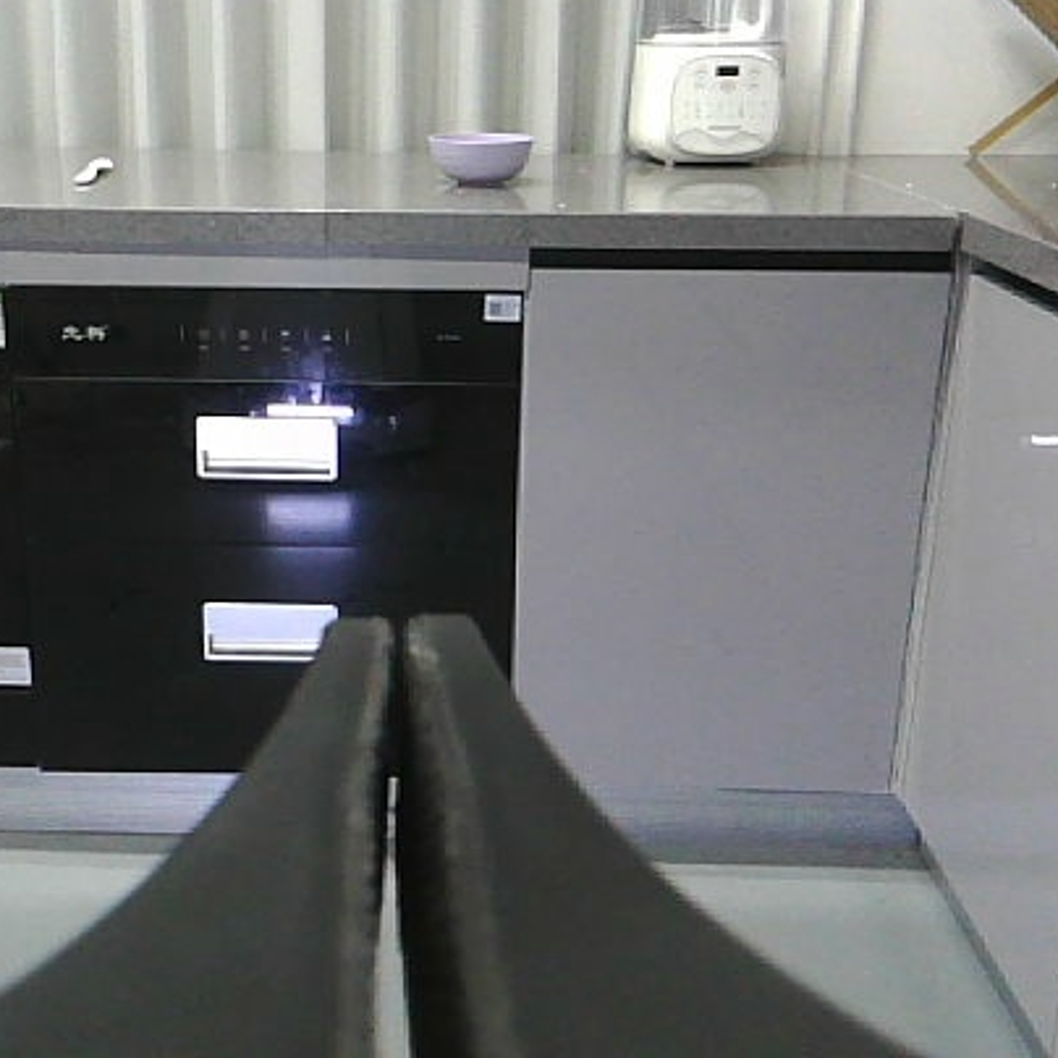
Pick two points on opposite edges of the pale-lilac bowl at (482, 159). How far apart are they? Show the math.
True span: about 11.6 cm
Endpoints: (433, 159), (527, 159)
Span in the image = 527 - 433 = 94 px
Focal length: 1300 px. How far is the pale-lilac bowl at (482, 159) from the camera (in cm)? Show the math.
Depth = focal length * true span / span in the image = 1300 * 11.6 / 94 = 160.4 cm
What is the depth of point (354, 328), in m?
1.478
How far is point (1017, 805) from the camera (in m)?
1.282
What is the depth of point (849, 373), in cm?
146.7
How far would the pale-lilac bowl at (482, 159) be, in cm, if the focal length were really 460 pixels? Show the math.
Depth = focal length * true span / span in the image = 460 * 11.6 / 94 = 56.8 cm
